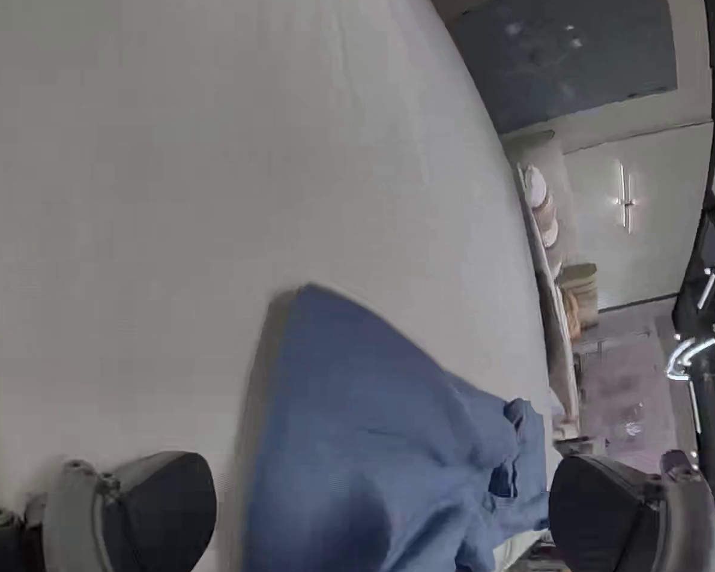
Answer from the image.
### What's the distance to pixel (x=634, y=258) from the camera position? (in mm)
Its depth is about 3780 mm.

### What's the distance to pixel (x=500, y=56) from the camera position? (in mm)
Its depth is about 2211 mm.

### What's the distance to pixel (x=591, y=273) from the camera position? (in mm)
Its depth is about 4051 mm.

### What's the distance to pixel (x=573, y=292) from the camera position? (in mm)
Its depth is about 4448 mm.

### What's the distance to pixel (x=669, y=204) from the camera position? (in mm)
Its depth is about 2876 mm.

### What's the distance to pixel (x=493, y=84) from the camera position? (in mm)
Its depth is about 2450 mm.

